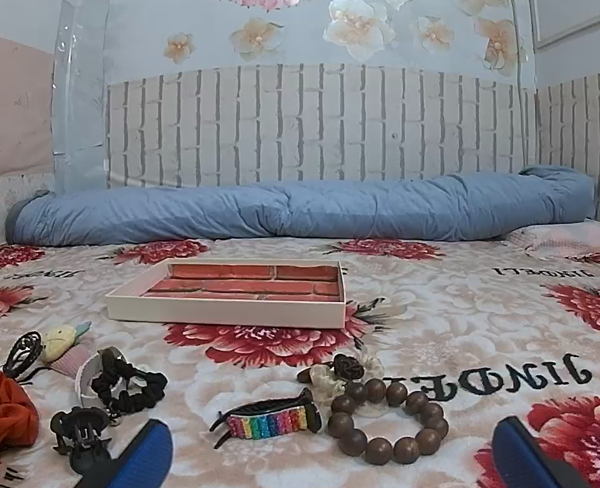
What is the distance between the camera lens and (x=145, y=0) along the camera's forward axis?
1373 mm

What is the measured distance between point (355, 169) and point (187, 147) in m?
0.672

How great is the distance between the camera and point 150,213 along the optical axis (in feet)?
3.619

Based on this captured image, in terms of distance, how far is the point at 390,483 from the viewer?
0.664 feet

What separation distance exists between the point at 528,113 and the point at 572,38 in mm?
429

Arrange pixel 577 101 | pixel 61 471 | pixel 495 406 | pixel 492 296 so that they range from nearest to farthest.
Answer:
pixel 61 471 < pixel 495 406 < pixel 492 296 < pixel 577 101

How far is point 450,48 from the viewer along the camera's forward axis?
1396 millimetres

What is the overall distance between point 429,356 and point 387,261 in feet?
1.310

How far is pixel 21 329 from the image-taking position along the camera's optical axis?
454mm

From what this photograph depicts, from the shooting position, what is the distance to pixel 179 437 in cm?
25.6

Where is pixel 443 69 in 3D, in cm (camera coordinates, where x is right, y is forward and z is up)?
(56.8, 141.7, 74.3)

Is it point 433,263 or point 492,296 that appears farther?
point 433,263

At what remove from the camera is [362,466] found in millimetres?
223

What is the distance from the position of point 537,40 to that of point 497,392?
172.3cm

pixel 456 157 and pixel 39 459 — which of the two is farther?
pixel 456 157

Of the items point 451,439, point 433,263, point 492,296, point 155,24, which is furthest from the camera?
point 155,24

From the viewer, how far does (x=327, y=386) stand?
310 millimetres

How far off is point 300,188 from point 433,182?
1.384 feet

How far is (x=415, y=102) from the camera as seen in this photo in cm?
144.8

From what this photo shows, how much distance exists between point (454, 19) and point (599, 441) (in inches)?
66.13

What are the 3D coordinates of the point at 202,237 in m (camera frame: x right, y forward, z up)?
(-0.284, 1.109, 0.023)

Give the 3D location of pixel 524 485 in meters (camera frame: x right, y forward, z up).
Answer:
(0.058, 0.073, -0.061)

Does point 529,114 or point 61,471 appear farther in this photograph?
point 529,114
